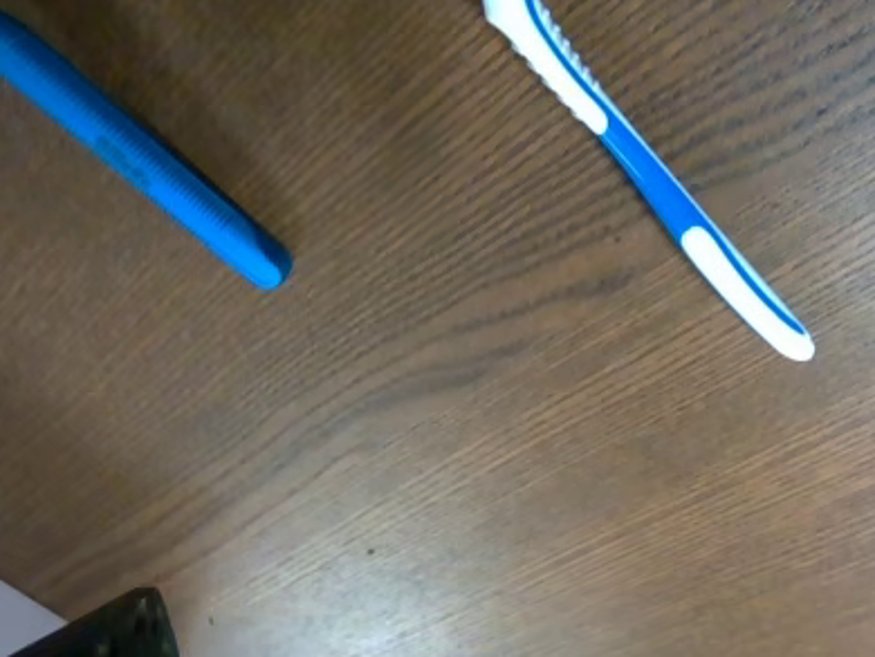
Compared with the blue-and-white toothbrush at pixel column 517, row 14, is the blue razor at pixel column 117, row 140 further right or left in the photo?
Left
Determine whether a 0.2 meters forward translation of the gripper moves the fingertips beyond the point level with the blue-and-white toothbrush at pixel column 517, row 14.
Yes
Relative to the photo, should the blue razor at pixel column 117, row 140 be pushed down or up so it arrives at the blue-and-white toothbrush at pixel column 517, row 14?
Up
